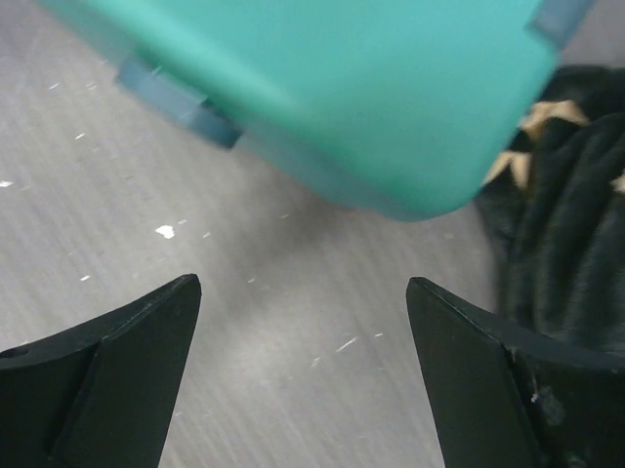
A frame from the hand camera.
Compared with the spot at [461, 390], is the spot at [241, 407] farther from the camera? Yes or no?
Answer: yes
How far into the scene is the spot at [126, 219], counting from the camera? A rough figure will do. Write numbers in words.
Answer: twenty-six centimetres
What's the 3D distance the spot at [126, 219] to the spot at [461, 390]? A rough figure will do. Write numbers in words.
Answer: twenty-three centimetres
From where this photo was taken, how far away is the spot at [301, 44]? A rough figure will do. Write numbers in words.
Answer: eleven centimetres
What distance is the spot at [499, 228] from the camera at? A rough figure will do. Write numbers in words.
Answer: twenty-seven centimetres
Depth of the spot at [271, 448] from the viewer? A rough figure will do. Write numbers in words.
Answer: twenty-nine centimetres
Does the spot at [265, 197] fall at a range of less than 47 centimetres from the camera? Yes or no?
Answer: yes
